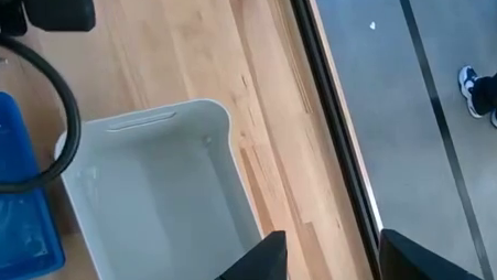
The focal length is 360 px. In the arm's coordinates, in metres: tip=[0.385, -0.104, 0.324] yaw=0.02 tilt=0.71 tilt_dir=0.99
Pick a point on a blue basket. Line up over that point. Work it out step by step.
Blue basket: pixel (3, 250)
Where the gripper would land: (179, 255)
Offset right in the picture ≈ -0.160 m
Offset up in the picture ≈ 0.001 m
Picture right, in the arm's axes = (cos(yaw), sin(yaw)) = (cos(0.02), sin(0.02)) = (1.000, 0.020)
Picture up, in the arm's axes = (-sin(yaw), cos(yaw)) = (-0.020, 1.000)
Move = offset right × picture right + offset up × picture up = -0.160 × (1.000, 0.020) + 0.001 × (-0.020, 1.000) = (-0.160, -0.002) m
Target = tip + move = (0.385, -0.104) + (-0.160, -0.002) = (0.225, -0.106) m
Length of the move = √((-0.160)² + (-0.002)²) = 0.160 m
Lined up to begin with (within 0.02 m)? 0.160 ≥ 0.02, so no
